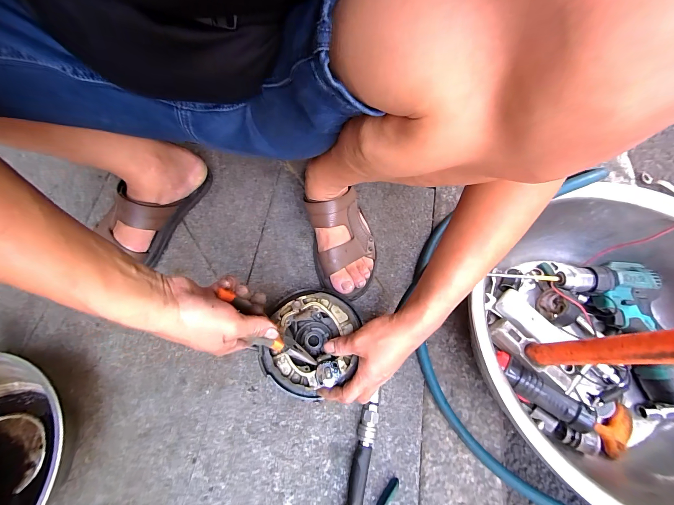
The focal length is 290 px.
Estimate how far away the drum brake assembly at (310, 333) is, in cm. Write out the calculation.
Edge pixels: (309, 289), (309, 400)
True size ≈ 15.6 cm
Size in pixels = 400 - 289 = 111 px
Distance = focal length × true size / size in pixels = 290 × 15.6 / 111 = 40.8 cm
